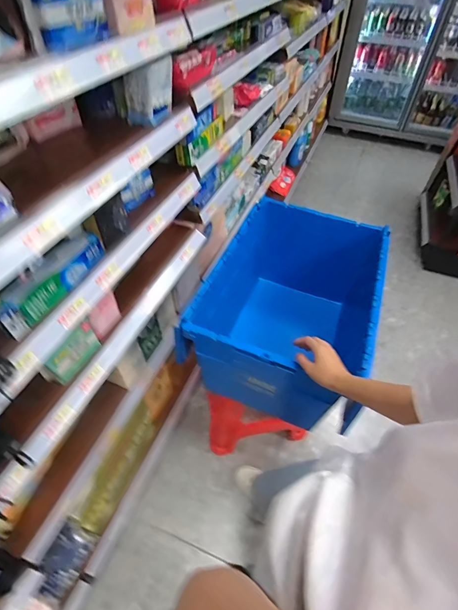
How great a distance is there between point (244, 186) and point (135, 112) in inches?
37.44

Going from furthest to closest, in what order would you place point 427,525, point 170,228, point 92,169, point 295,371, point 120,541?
point 120,541, point 170,228, point 92,169, point 295,371, point 427,525

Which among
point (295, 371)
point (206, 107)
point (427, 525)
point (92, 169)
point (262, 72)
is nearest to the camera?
point (427, 525)

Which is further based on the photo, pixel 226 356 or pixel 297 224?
pixel 297 224

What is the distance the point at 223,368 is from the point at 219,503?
750 millimetres

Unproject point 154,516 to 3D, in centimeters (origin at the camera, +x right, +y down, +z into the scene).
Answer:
(-27.1, 76.7, 128.0)

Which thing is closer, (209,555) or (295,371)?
(295,371)

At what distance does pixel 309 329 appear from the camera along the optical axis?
131.0cm

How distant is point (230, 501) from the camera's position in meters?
1.325

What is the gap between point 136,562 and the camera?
1.200m

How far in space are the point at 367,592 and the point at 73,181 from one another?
0.871m

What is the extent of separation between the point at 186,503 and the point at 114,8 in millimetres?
1462

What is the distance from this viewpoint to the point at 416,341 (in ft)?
6.017

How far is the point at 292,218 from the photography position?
3.700ft

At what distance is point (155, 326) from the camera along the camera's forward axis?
1.073 meters

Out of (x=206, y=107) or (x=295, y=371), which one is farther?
(x=206, y=107)

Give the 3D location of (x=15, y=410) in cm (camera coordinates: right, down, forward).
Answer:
(-42.5, 20.8, 69.3)

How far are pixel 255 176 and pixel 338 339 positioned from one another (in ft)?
3.226

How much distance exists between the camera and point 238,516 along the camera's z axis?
1297 millimetres

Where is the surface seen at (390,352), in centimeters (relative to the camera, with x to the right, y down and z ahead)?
(84.2, 24.5, 176.2)

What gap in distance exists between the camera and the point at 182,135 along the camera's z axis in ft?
2.641

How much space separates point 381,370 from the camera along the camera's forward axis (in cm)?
172.8

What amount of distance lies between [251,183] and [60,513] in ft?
4.946
